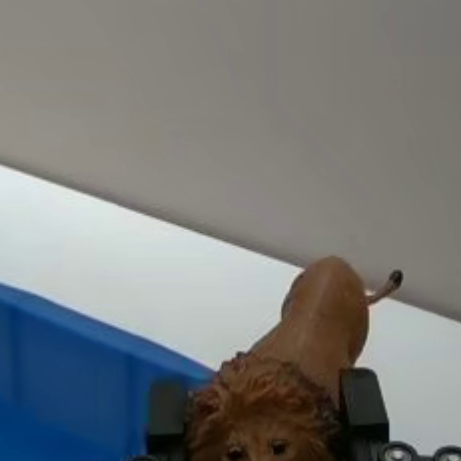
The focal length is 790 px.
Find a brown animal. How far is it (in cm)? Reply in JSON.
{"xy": [266, 444], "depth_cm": 15.0}
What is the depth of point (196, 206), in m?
0.637
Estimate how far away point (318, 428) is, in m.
0.154
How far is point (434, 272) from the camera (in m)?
0.558
